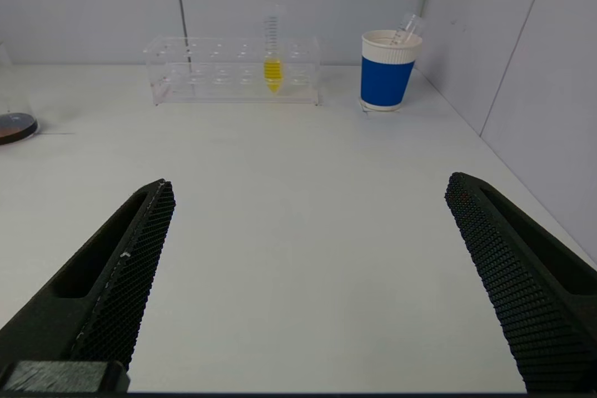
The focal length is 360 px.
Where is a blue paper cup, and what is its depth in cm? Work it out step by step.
Pixel: (389, 59)
Endpoints: (389, 110), (392, 30)
Size in pixels = √((392 - 389)² + (110 - 30)²) = 80 px
Physical size ≈ 11.0 cm
Depth = focal length · physical size / size in pixels = 360 · 11.0 / 80 = 49.5 cm
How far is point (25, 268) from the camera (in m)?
0.278
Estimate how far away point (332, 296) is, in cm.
26.1
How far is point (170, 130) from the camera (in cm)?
45.6
